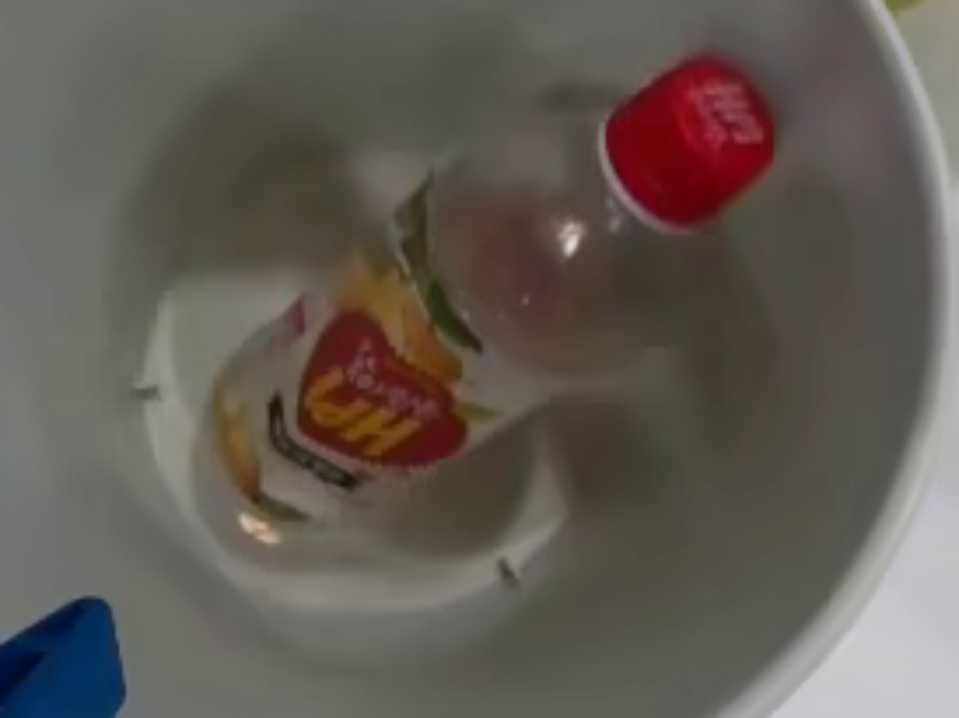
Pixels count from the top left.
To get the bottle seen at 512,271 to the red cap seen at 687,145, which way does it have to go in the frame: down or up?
up
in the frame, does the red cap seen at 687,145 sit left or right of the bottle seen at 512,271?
right
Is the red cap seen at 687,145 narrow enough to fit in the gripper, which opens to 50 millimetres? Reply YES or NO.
YES.
